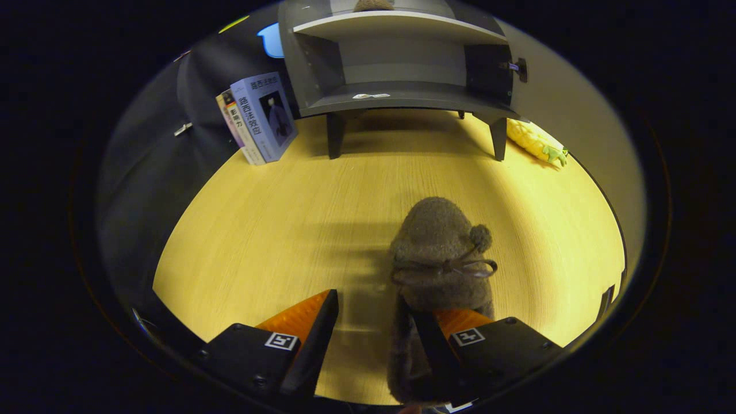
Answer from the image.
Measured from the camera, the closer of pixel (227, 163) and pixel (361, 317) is pixel (361, 317).
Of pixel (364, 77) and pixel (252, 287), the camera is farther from pixel (364, 77).
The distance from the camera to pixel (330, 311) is 11.6 cm.
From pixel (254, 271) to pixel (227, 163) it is 45.5 cm.
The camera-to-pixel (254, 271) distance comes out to 19.9 cm.
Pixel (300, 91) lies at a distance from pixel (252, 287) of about 31.8 cm.
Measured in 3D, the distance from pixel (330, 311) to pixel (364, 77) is 59.8 cm.
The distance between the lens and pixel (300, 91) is 20.6 cm.
